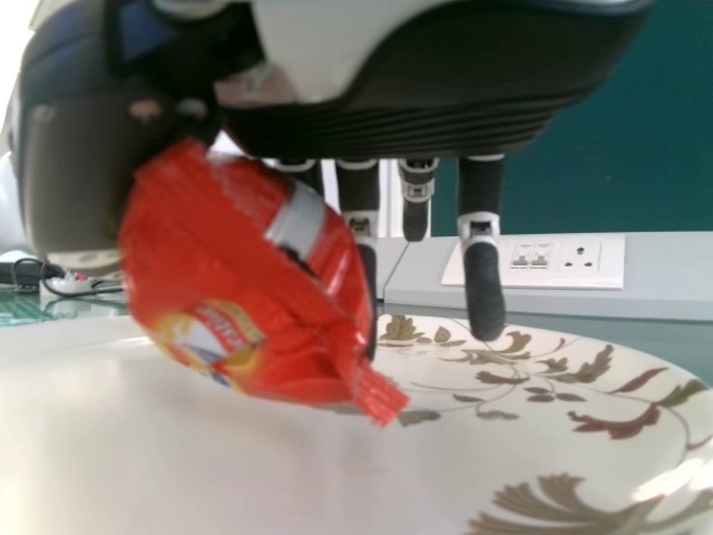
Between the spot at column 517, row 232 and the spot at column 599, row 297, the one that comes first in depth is the spot at column 599, row 297.
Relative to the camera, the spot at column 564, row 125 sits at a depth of 503 mm.
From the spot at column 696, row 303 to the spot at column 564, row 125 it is 280 mm.
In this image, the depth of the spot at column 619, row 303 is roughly 400 mm.
